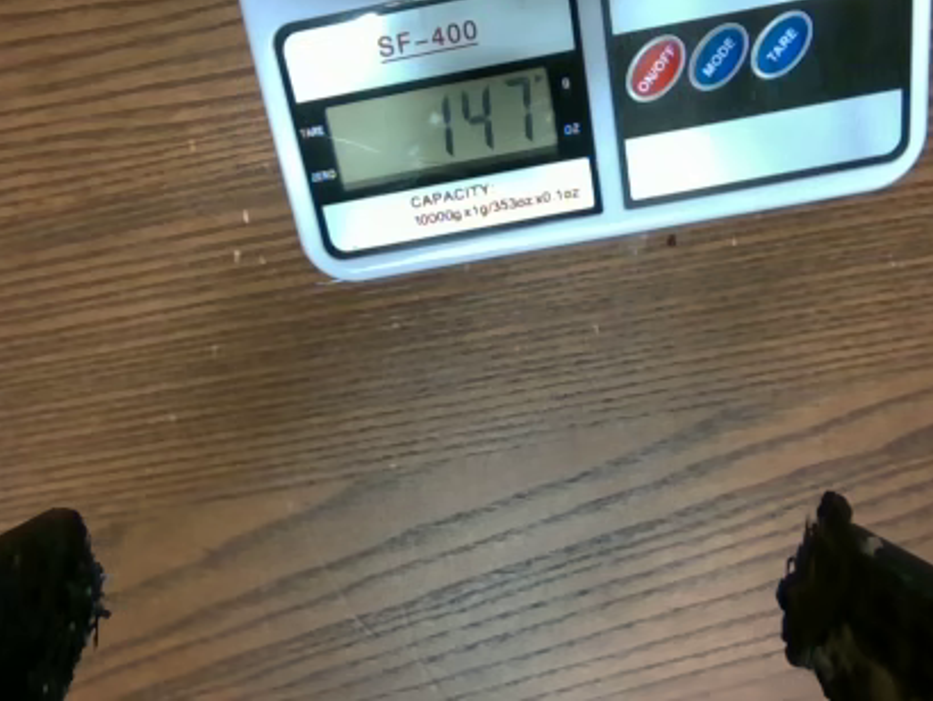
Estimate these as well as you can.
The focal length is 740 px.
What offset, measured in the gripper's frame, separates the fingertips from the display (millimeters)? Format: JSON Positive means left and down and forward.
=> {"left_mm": -3, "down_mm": -32, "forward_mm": 102}
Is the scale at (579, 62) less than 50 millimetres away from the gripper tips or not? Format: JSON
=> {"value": false}
